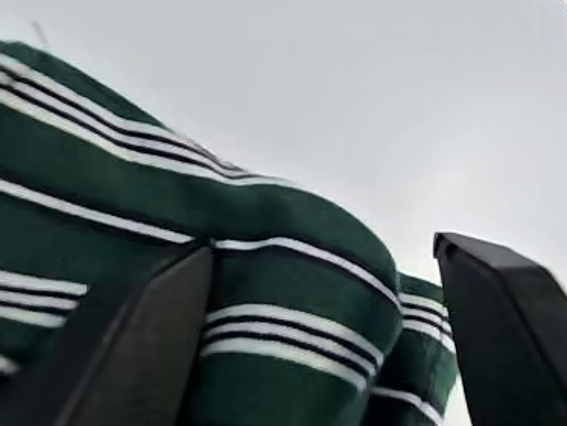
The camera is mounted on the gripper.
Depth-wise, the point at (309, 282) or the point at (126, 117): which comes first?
Looks like the point at (309, 282).
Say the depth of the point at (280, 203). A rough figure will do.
Its depth is about 11 centimeters.
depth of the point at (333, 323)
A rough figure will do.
It's 10 centimeters away.
